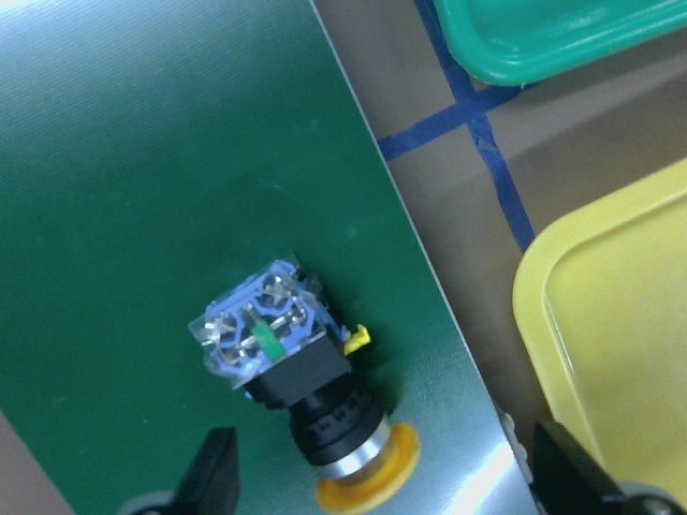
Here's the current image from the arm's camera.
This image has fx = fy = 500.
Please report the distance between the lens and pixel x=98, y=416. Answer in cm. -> Depth: 16.7 cm.
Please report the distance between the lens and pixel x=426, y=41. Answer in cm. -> Depth: 21.8 cm.
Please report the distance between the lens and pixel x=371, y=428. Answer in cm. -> Depth: 15.6 cm.
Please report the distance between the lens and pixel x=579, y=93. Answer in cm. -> Depth: 22.8 cm.
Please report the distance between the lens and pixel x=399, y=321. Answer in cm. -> Depth: 16.9 cm.
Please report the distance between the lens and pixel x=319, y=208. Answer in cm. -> Depth: 16.0 cm.
